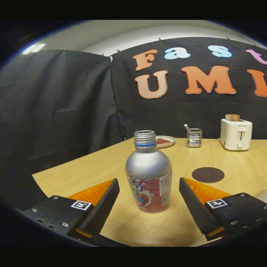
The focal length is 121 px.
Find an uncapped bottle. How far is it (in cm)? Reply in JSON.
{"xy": [149, 174], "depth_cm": 15.8}
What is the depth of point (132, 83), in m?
1.03
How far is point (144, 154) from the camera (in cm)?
16.7
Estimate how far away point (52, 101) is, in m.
0.79
